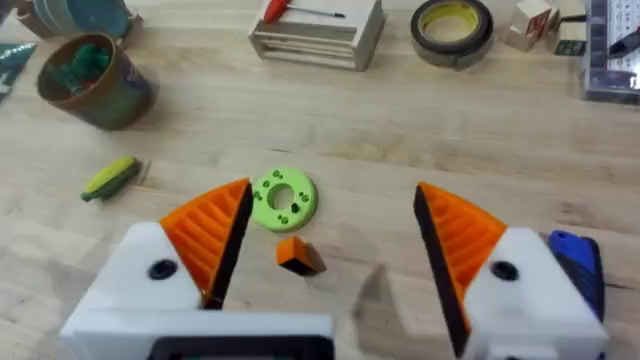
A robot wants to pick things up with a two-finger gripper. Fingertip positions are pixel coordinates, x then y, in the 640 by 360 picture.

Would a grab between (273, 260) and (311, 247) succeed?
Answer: Yes

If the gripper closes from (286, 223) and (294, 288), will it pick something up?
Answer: Yes

